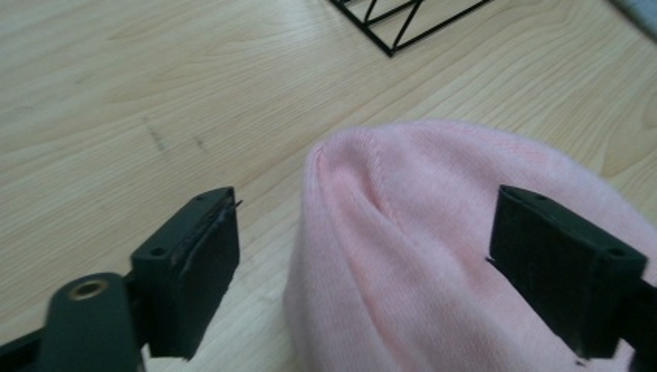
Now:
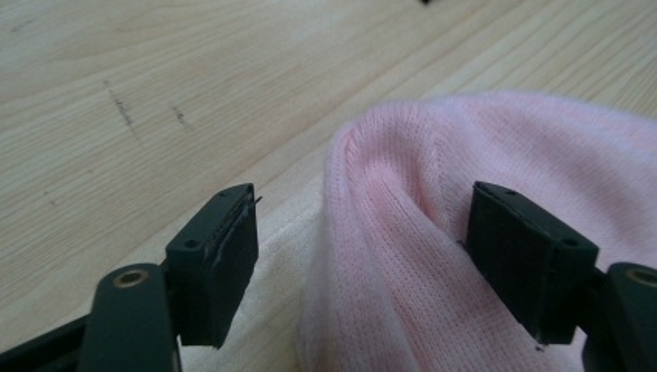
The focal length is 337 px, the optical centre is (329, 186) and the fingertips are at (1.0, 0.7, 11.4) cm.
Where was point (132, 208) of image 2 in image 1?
[163, 211]
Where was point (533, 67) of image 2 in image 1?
[474, 104]
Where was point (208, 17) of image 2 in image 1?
[223, 70]
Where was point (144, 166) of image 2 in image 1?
[173, 180]
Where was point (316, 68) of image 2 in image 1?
[304, 107]
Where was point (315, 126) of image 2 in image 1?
[302, 150]
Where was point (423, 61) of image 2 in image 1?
[387, 100]
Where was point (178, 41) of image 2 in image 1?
[200, 87]
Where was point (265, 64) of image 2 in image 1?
[265, 104]
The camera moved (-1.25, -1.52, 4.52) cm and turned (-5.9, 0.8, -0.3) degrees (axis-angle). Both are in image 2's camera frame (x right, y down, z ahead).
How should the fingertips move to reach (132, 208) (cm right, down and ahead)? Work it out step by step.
Same point in image 1: (163, 211)
Lens distortion: small
With the camera's turn undone = (163, 211) rotated by (5.9, -0.8, 0.3) degrees = (157, 175)
Parallax in y = 175 − 208 = -33 px
Pixels from centre = 175 − 186 = -11 px
Depth = (focal length × move down − pixels from centre × move ahead) / parallax = (337 × (-1.52) − (-11) × 4.52) / (-33) = (-512.24 − (-49.72)) / (-33) = -462.52 / (-33) = 14.0 cm
Right of the camera = (x − centre x) × depth / focal length = (132 − 329) × 14.0 / 337 = -8.2 cm
Down from the camera = (y − centre y) × depth / focal length = (208 − 186) × 14.0 / 337 = 0.9 cm
From the fingertips = (right, down, depth) − fingertips = (-8.2, 0.9, 14.0) − (1.0, 0.7, 11.4) = (-9.2, 0.2, 2.6) cm
Between the fingers? no
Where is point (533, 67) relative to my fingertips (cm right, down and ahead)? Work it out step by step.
Same point in image 1: (474, 104)
Lens distortion: small
With the camera's turn undone = (474, 104) rotated by (5.9, -0.8, 0.3) degrees = (473, 68)
Parallax in x = 473 − 533 = -60 px
Pixels from centre = 473 − 329 = 144 px
Depth = (focal length × move right − pixels from centre × move ahead) / parallax = (337 × (-1.25) − 144 × 4.52) / (-60) = (-421.25 − 650.88) / (-60) = -1072.13 / (-60) = 17.9 cm
Right of the camera = (x − centre x) × depth / focal length = (533 − 329) × 17.9 / 337 = 10.8 cm
Down from the camera = (y − centre y) × depth / focal length = (67 − 186) × 17.9 / 337 = -6.3 cm
From the fingertips = (right, down, depth) − fingertips = (10.8, -6.3, 17.9) − (1.0, 0.7, 11.4) = (9.8, -7.0, 6.5) cm
Between the fingers? no
